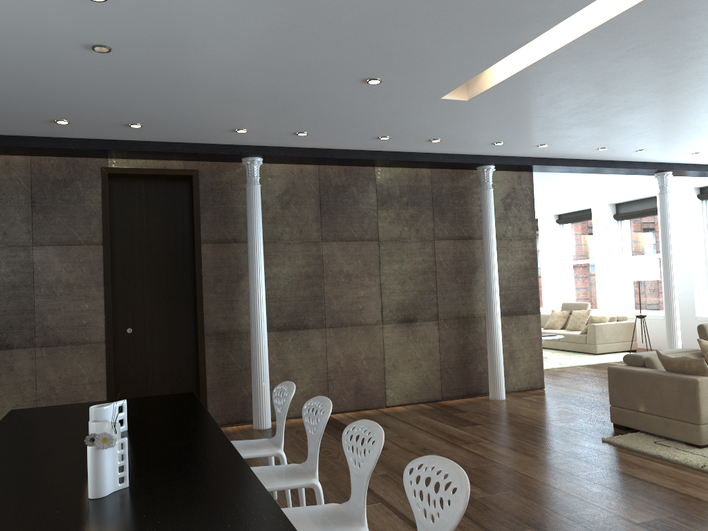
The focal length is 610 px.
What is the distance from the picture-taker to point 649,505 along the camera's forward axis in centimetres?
386

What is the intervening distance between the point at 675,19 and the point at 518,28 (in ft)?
3.12

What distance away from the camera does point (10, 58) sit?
12.8 ft

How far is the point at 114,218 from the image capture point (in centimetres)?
658

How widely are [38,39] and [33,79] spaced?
2.45 feet

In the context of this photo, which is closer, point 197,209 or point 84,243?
point 84,243

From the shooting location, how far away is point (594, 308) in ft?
45.3

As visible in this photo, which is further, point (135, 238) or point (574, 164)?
point (574, 164)

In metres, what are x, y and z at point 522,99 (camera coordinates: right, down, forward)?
(1.44, -1.42, 5.26)

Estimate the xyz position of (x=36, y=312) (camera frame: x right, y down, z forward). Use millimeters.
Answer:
(-3141, 468, 6062)

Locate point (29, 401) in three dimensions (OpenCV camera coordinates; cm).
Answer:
(-318, 133, 600)

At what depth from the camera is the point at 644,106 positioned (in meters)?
5.64

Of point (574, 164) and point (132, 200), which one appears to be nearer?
point (132, 200)

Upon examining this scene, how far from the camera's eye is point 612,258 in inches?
510

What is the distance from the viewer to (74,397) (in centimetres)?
614

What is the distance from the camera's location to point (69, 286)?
20.3 feet

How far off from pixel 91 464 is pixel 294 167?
17.1ft

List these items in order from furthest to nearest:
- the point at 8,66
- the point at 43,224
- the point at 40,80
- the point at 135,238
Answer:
the point at 135,238, the point at 43,224, the point at 40,80, the point at 8,66

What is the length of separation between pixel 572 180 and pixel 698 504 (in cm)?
660

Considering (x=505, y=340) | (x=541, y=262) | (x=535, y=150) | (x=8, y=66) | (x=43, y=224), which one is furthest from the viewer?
(x=541, y=262)

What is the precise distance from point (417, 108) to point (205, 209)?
265cm

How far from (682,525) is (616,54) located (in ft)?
10.0

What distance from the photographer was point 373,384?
728 centimetres
